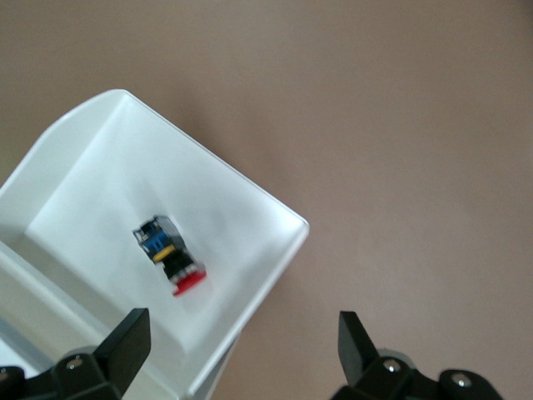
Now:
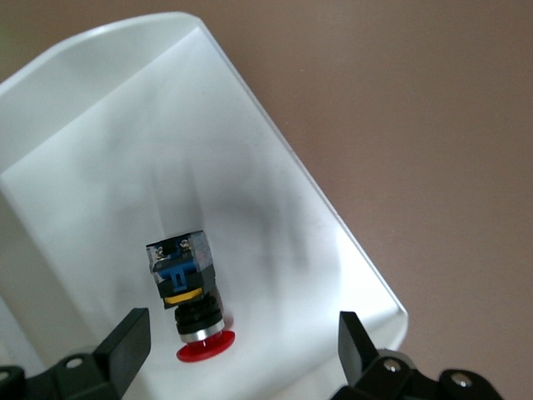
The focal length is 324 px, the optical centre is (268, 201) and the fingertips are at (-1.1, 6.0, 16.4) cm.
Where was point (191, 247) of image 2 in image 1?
[160, 225]
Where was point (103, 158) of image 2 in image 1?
[91, 193]
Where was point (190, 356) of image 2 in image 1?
[180, 291]
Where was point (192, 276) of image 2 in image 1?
[166, 241]
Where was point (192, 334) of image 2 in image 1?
[177, 275]
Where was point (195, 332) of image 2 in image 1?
[177, 272]
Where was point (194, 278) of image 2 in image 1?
[167, 242]
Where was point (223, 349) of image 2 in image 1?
[202, 279]
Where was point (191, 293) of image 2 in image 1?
[167, 249]
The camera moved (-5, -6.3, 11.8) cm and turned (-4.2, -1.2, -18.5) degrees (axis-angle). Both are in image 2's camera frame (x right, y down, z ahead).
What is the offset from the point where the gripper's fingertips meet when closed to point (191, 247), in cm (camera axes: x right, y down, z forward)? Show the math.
In image 1: (160, 225)
Lens distortion: small
With the camera's turn undone = (160, 225) rotated by (4.2, 1.2, 18.5) degrees = (169, 167)
Disparity in y = 167 - 247 = -80 px
Pixels from centre = 167 - 201 = -34 px
Depth = (focal length × move down - pixels from centre × move ahead) / disparity = (324 × (-6.3) - (-34) × 11.8) / (-80) = (-2041.2 - (-401.2)) / (-80) = -1640 / (-80) = 20.5 cm
Right of the camera = (x - centre x) × depth / focal length = (191 - 268) × 20.5 / 324 = -4.9 cm
Down from the camera = (y - centre y) × depth / focal length = (247 - 201) × 20.5 / 324 = 2.9 cm
Offset = (right, down, depth) - fingertips = (-4.9, 2.9, 20.5) - (-1.1, 6.0, 16.4) = (-3.8, -3.1, 4.1) cm
Would closing now pinch that exact spot? no
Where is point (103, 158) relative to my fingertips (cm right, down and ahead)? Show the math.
In image 1: (91, 193)
Lens distortion: small
With the camera's turn undone = (91, 193) rotated by (4.2, 1.2, 18.5) degrees = (113, 115)
Disparity in y = 115 - 158 = -43 px
Pixels from centre = 115 - 201 = -86 px
Depth = (focal length × move down - pixels from centre × move ahead) / disparity = (324 × (-6.3) - (-86) × 11.8) / (-43) = (-2041.2 - (-1014.8)) / (-43) = -1026.4 / (-43) = 23.9 cm
Right of the camera = (x - centre x) × depth / focal length = (103 - 268) × 23.9 / 324 = -12.2 cm
Down from the camera = (y - centre y) × depth / focal length = (158 - 201) × 23.9 / 324 = -3.2 cm
Offset = (right, down, depth) - fingertips = (-12.2, -3.2, 23.9) - (-1.1, 6.0, 16.4) = (-11.1, -9.2, 7.5) cm
Would closing now pinch that exact spot? no
